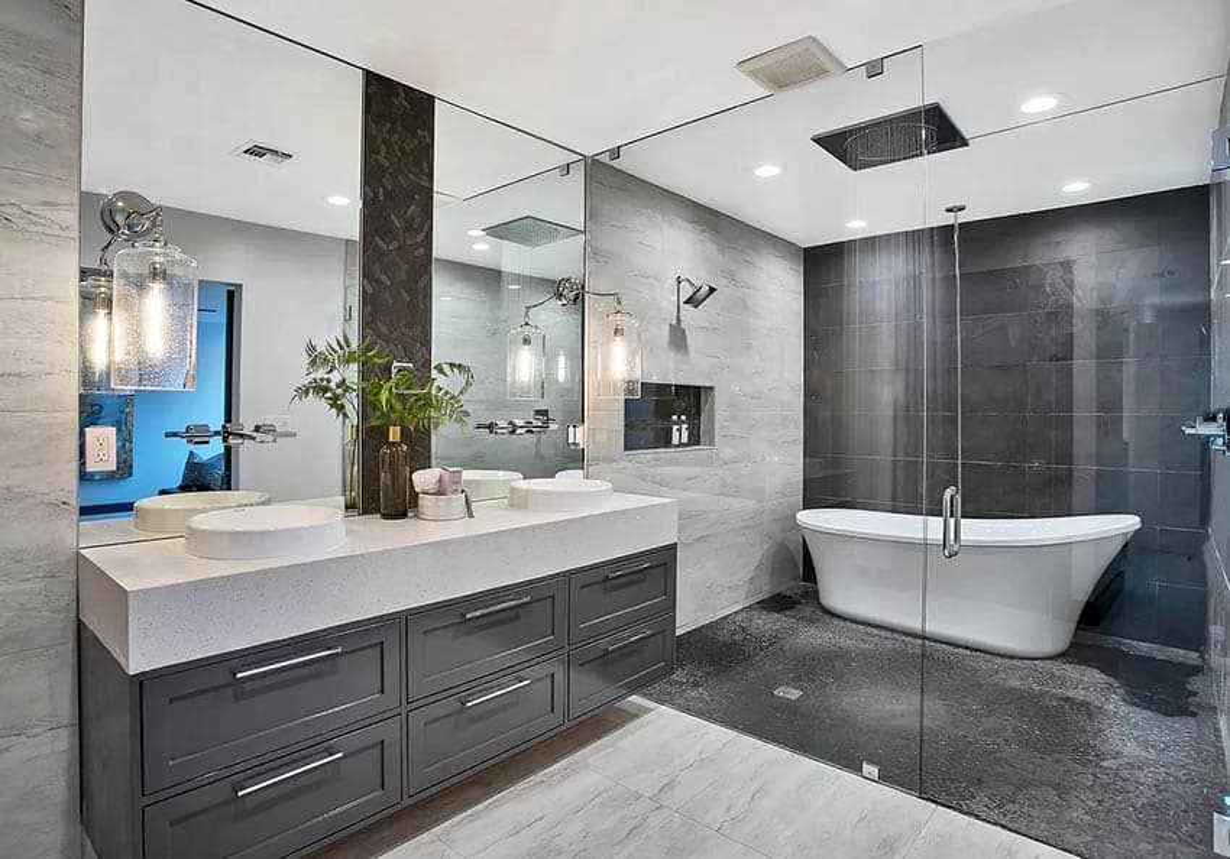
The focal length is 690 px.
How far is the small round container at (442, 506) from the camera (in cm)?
251.6
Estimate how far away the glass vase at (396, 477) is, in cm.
255.3
